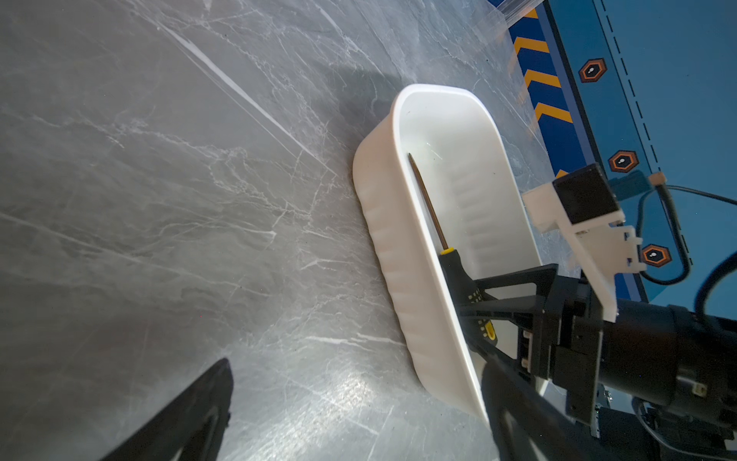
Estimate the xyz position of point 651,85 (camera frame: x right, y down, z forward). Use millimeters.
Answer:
(588, -269, 524)

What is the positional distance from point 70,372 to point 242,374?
0.066m

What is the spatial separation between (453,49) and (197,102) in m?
0.378

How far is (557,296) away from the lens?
0.632ft

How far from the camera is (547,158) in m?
0.576

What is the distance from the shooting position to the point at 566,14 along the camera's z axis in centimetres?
59.2

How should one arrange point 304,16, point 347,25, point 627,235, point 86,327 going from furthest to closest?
point 347,25
point 304,16
point 627,235
point 86,327

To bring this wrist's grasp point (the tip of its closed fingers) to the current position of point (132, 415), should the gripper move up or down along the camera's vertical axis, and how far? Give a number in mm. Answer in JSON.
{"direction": "down", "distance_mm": 25}

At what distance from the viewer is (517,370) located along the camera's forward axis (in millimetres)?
195

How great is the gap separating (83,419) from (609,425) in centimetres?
58.6

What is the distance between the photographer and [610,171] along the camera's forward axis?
586 mm

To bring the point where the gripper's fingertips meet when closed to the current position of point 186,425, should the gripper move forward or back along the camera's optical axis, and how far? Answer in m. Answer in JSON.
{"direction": "back", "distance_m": 0.027}

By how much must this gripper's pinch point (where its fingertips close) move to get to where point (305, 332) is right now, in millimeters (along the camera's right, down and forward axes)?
(-36, 12, 69)

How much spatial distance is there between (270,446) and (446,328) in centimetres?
11.8

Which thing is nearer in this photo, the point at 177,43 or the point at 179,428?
the point at 179,428

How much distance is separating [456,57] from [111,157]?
426mm

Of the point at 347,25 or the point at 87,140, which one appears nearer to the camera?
the point at 87,140

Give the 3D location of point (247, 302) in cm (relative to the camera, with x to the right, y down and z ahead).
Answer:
(-6.6, 4.0, 14.7)

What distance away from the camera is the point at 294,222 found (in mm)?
174

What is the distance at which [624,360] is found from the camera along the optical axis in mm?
164

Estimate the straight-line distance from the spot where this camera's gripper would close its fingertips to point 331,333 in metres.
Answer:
0.084

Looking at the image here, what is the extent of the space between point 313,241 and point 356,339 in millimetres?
73

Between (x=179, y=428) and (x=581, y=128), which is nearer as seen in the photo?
(x=179, y=428)

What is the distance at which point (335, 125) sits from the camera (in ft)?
0.703

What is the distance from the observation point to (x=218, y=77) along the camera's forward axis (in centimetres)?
16.3

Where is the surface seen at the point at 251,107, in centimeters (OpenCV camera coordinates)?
(-7.4, -7.4, 17.2)

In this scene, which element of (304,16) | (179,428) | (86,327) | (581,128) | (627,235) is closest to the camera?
(179,428)
